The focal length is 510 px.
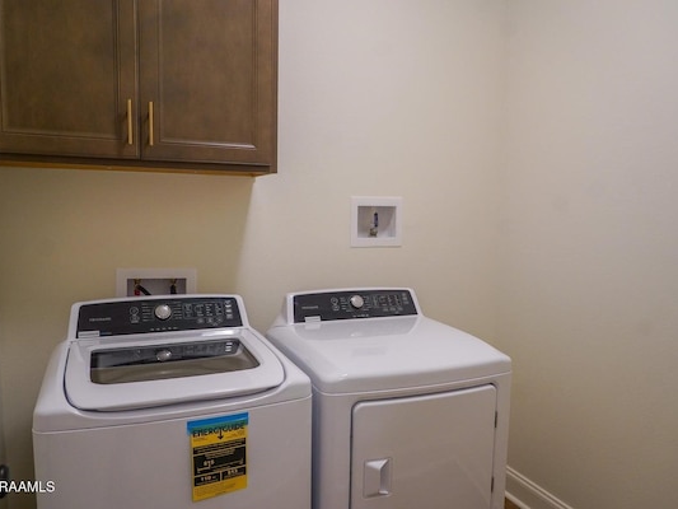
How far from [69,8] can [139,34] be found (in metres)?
0.17

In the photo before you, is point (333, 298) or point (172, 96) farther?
point (333, 298)

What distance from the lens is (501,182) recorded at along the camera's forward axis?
94.0 inches

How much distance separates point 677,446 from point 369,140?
5.07 feet

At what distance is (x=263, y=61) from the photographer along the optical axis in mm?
1570

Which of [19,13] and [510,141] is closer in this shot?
[19,13]

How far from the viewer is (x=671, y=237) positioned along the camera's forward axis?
5.40 ft

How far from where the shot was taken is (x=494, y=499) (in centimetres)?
153

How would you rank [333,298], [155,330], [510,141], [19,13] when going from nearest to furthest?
[19,13], [155,330], [333,298], [510,141]

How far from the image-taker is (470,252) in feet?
7.73

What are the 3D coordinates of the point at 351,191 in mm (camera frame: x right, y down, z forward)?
(53, -257, 2091)

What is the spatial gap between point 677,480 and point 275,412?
1.37m

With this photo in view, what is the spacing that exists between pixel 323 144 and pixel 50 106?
3.14 ft

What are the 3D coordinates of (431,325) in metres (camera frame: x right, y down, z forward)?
(0.34, 0.26, 1.87)

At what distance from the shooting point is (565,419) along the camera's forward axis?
6.77 ft

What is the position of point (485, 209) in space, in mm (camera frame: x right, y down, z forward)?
(685, -211, 2371)

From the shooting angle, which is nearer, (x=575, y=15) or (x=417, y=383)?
(x=417, y=383)

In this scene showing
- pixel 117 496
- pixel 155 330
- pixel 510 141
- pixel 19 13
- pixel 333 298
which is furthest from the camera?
pixel 510 141

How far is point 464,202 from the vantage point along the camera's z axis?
232 centimetres

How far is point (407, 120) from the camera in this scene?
85.4 inches

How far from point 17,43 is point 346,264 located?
4.24 ft

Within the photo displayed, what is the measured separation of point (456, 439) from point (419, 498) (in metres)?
0.19

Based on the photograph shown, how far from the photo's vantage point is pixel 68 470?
3.52ft
